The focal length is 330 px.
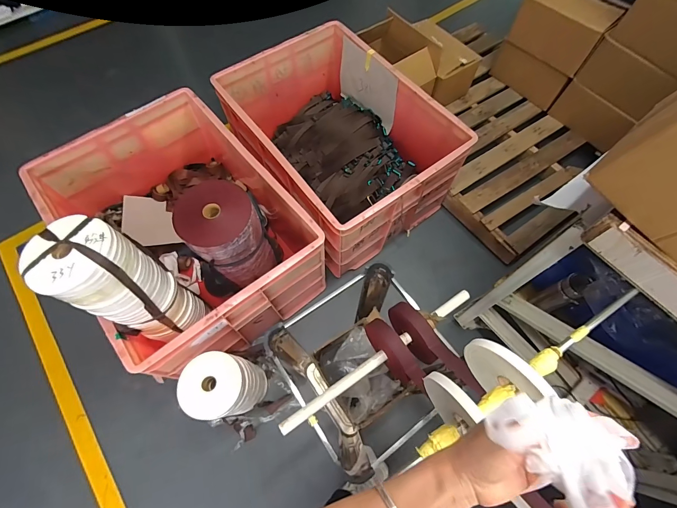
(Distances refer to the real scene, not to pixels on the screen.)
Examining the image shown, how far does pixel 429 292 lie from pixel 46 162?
1.508m

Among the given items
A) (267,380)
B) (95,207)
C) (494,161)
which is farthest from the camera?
(494,161)

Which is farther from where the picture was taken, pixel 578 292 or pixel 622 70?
pixel 622 70

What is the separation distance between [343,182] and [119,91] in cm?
196.4

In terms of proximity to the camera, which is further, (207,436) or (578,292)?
(207,436)

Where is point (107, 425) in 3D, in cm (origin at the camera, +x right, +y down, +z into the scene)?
(-81.1, 60.1, 114.5)

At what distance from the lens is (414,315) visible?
2.439ft

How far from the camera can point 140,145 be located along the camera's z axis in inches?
49.85

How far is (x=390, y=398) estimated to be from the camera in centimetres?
97.3

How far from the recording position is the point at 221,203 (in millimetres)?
768

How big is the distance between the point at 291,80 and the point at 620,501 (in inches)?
64.30

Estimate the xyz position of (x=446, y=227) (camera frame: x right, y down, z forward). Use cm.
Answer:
(48.8, -12.1, 147.9)

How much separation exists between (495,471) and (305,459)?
1.058 metres

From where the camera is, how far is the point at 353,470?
689 millimetres

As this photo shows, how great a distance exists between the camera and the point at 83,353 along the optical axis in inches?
47.64

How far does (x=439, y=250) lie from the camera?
146.6 centimetres

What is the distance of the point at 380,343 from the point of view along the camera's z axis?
77.6cm

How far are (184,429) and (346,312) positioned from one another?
0.724m

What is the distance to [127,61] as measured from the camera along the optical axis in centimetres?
223.4

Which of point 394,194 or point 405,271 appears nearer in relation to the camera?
point 394,194

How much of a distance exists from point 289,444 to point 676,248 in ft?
3.794

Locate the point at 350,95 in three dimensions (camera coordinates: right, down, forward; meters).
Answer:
(0.060, -0.760, 1.563)

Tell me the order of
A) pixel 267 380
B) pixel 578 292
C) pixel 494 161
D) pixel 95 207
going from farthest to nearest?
pixel 494 161 → pixel 95 207 → pixel 267 380 → pixel 578 292
